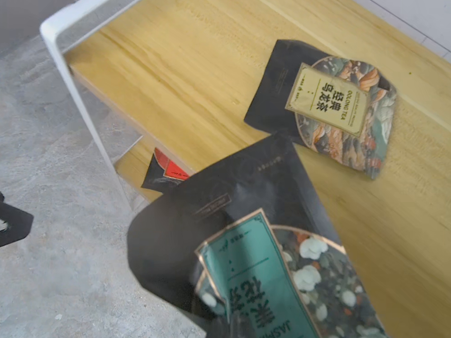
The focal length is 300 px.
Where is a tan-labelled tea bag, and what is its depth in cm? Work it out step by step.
Position in the image: (328, 105)
Edges: (263, 76), (390, 129)
Apparent size = √((390 - 263)² + (129 - 76)²) = 138 px
Actual size ≈ 8.9 cm
Depth = focal length × actual size / apparent size = 300 × 8.9 / 138 = 19.3 cm
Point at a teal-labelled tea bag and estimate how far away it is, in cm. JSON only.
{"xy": [267, 282], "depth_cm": 9.9}
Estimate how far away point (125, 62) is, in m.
0.20
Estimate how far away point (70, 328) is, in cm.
42.3
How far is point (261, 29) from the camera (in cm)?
22.6
